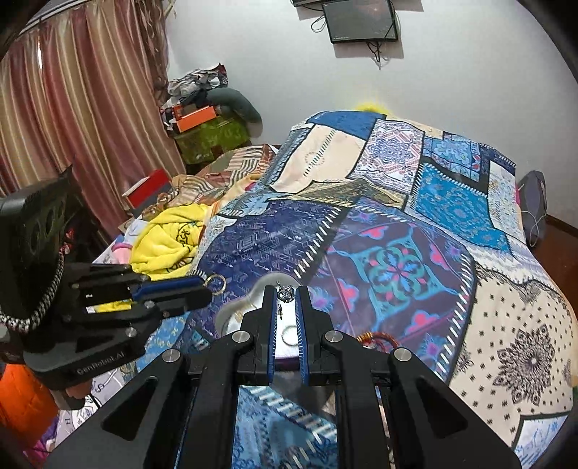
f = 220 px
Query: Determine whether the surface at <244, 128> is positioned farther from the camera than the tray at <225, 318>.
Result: Yes
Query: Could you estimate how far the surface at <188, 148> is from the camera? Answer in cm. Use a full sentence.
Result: The distance from the camera to the surface at <188, 148> is 155.9 centimeters.
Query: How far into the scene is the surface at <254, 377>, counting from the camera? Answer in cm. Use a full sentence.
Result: Measured from the camera, the surface at <254, 377> is 6.6 centimeters away.
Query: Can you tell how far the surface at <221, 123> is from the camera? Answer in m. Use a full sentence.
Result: The surface at <221, 123> appears at a camera distance of 1.461 meters.
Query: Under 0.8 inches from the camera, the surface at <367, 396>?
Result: No
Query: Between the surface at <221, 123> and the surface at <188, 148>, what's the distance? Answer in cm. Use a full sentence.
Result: The distance separating the surface at <221, 123> and the surface at <188, 148> is roughly 34.0 centimeters.
